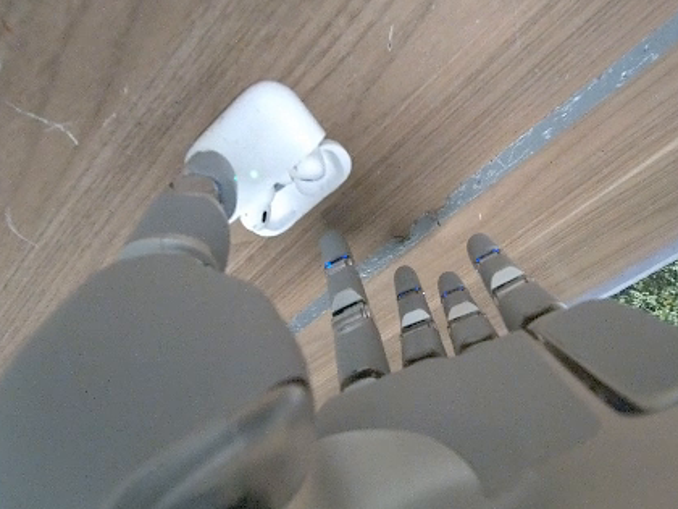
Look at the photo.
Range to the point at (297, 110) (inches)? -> 5.6 in
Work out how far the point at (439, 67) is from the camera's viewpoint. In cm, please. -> 16.2 cm
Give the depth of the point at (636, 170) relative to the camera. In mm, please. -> 242 mm
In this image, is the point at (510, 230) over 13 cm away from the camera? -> yes
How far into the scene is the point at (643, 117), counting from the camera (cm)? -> 20.8 cm
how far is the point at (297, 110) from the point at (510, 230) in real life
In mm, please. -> 188 mm
